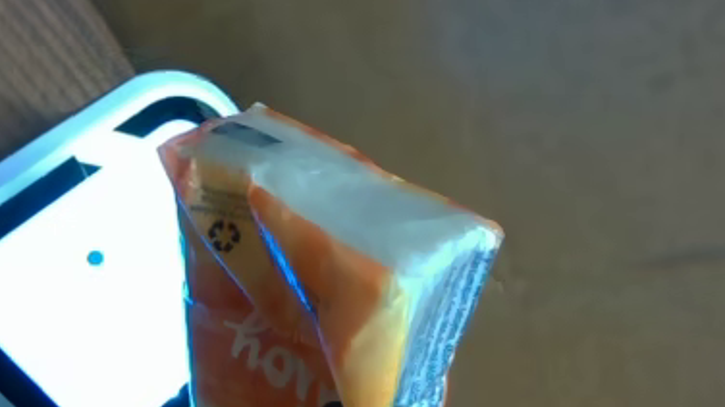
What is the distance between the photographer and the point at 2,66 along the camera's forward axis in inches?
8.57

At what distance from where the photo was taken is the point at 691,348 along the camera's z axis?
241 millimetres

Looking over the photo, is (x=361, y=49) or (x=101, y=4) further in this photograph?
(x=101, y=4)

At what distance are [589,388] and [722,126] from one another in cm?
14.0

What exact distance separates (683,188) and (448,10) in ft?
0.323

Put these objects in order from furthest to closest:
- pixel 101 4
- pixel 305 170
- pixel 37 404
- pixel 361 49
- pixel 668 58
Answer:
pixel 101 4 > pixel 361 49 > pixel 668 58 > pixel 37 404 > pixel 305 170

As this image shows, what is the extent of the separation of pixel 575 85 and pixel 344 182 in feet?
0.439

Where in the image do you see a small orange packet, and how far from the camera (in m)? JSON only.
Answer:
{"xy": [326, 309], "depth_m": 0.085}

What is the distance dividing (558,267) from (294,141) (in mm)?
170

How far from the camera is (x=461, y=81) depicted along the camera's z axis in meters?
0.221

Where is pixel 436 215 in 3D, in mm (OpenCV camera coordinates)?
(11, 2, 92)

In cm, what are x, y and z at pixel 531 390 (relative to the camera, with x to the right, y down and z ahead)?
(8.1, 9.0, 29.7)

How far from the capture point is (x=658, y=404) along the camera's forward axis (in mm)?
265

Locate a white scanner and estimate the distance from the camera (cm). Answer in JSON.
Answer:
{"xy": [56, 319], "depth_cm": 15.5}

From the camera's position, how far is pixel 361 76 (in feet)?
0.779

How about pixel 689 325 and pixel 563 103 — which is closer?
pixel 563 103

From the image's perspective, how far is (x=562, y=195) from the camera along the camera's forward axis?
0.228 meters

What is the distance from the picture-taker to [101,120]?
0.517ft

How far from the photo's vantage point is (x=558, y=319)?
263mm
